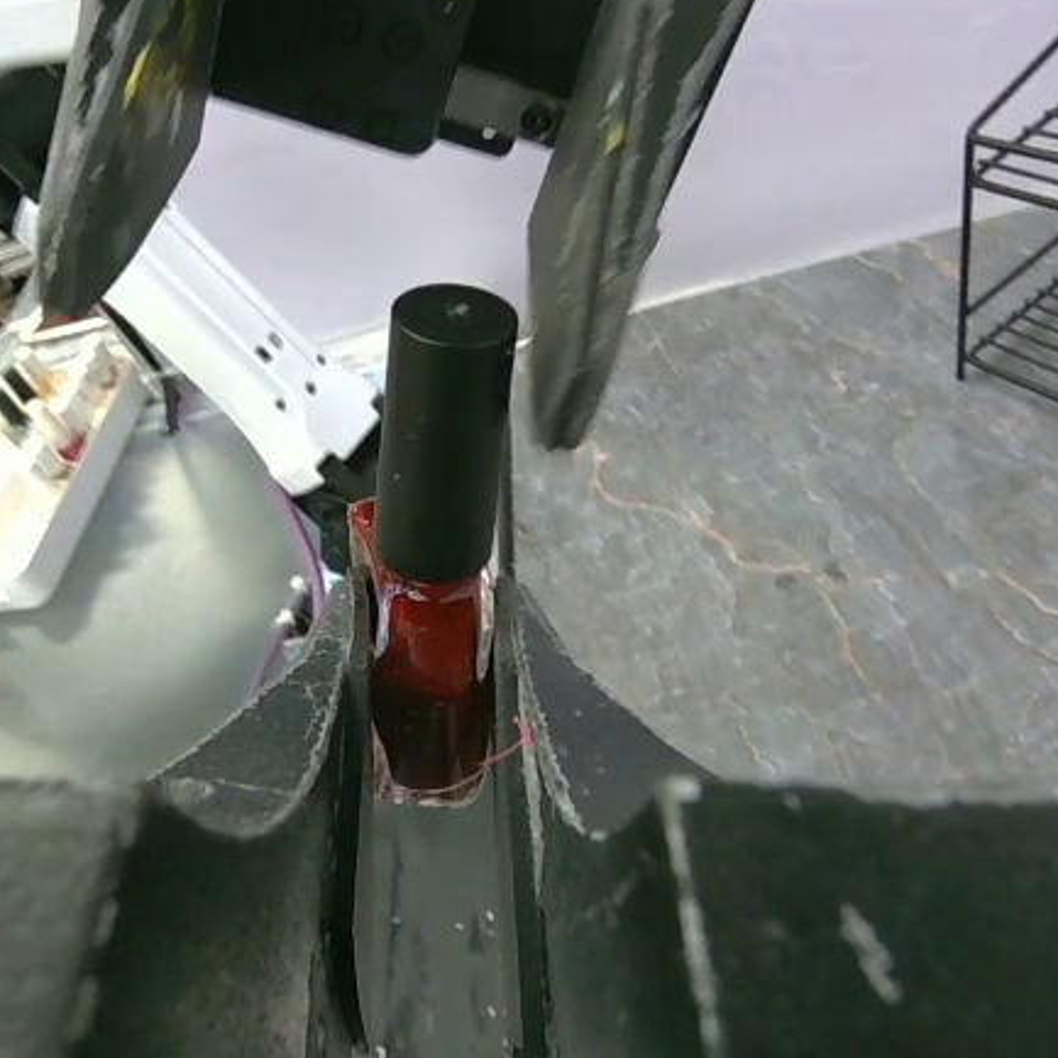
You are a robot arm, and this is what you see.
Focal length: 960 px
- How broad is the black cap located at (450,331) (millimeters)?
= 14
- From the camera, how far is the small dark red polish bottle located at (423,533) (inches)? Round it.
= 5
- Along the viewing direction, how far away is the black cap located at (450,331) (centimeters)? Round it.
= 11
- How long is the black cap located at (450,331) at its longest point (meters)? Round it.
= 0.04
